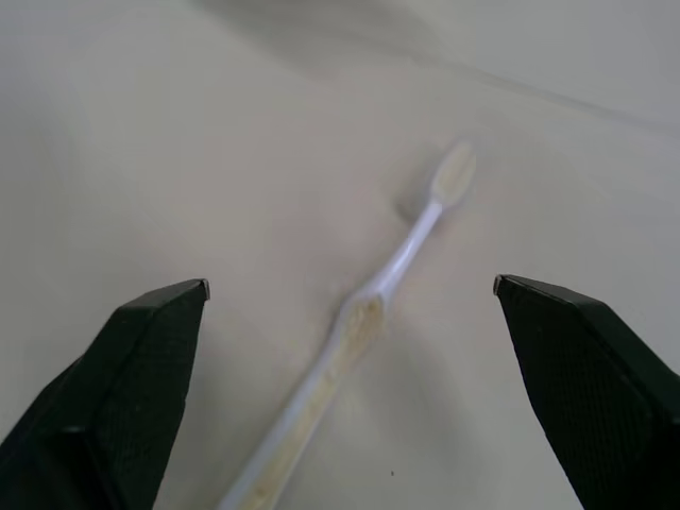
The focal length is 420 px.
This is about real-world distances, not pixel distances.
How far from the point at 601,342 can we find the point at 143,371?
72mm

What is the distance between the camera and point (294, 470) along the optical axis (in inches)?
5.18

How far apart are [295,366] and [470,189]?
0.106 m

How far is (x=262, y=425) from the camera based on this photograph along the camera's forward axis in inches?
5.41

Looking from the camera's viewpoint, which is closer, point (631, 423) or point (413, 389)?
point (631, 423)

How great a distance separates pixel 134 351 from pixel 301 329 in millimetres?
93

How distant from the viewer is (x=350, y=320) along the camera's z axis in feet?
0.506

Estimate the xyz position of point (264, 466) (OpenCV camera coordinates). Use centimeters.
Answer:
(-2.3, 6.7, 13.1)

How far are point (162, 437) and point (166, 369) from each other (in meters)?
0.012

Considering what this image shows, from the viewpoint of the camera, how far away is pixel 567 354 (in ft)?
0.239

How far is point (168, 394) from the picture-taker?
0.075m

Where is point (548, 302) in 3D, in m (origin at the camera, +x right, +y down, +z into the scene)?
(0.040, 0.009, 0.080)

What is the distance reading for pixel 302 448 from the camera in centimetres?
13.4

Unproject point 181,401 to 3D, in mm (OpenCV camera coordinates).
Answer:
(-31, 29, 83)

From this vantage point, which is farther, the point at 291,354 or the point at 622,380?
the point at 291,354

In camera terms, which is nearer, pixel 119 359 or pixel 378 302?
pixel 119 359

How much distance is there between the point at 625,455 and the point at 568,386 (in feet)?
0.045

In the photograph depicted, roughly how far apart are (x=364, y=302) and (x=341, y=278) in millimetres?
14

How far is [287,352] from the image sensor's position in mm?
150

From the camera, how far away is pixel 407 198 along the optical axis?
0.182 m

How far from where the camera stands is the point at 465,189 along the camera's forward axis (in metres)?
0.185
